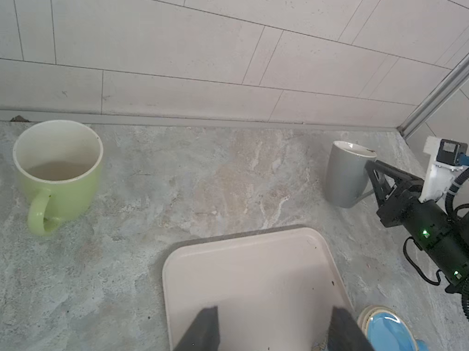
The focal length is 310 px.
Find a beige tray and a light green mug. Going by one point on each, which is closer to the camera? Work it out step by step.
Beige tray: pixel (268, 278), depth: about 46.0 cm
Light green mug: pixel (57, 149), depth: about 37.8 cm
Depths: 37.8 < 46.0
Answer: light green mug
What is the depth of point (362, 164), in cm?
54.4
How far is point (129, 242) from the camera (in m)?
0.415
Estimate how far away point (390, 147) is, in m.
0.821
